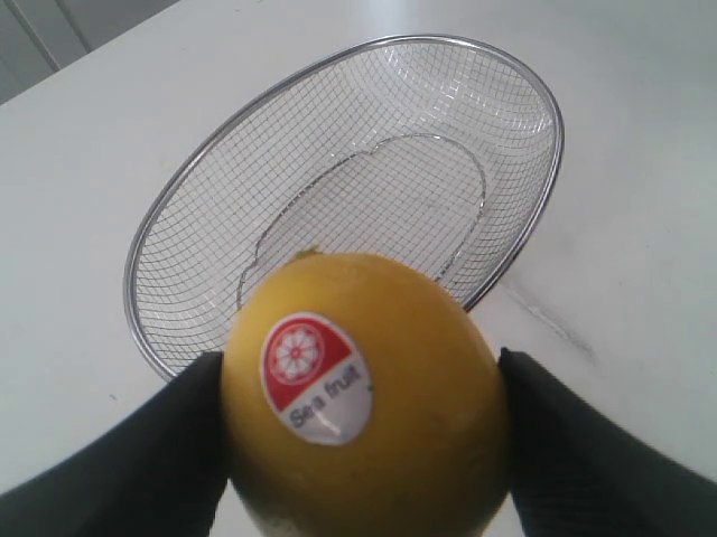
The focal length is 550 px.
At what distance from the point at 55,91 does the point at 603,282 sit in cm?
53.4

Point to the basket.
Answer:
(557, 147)

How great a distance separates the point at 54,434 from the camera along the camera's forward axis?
1.129 ft

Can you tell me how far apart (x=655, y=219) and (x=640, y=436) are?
14.9cm

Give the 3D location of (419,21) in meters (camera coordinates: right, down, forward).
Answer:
(0.062, -0.216, 0.538)

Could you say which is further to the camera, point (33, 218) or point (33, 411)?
point (33, 218)

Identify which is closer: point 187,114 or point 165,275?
point 165,275

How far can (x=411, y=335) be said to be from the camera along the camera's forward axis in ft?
0.318

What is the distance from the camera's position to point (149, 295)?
39.5cm

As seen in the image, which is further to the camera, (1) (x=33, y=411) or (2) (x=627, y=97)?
(2) (x=627, y=97)

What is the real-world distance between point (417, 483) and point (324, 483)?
0.049ft

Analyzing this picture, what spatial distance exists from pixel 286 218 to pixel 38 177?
23.9 centimetres

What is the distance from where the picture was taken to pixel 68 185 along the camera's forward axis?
1.560 ft

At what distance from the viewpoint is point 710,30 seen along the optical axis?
1.545 ft

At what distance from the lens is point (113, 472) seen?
0.075m

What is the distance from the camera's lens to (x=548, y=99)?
0.355 metres

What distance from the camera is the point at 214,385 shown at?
104mm

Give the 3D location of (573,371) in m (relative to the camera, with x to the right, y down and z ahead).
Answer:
(0.124, 0.074, 0.318)

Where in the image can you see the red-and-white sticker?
(316, 375)
